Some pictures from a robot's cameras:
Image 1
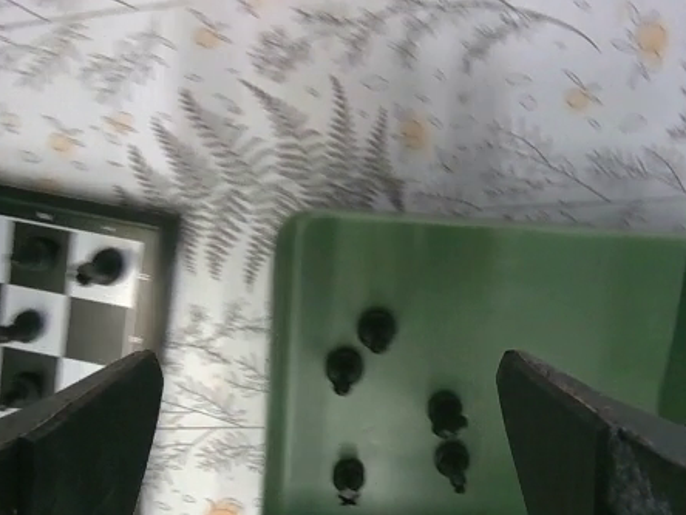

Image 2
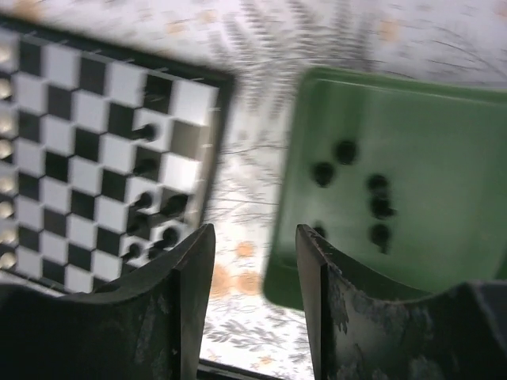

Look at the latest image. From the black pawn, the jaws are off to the right as seen in the photo.
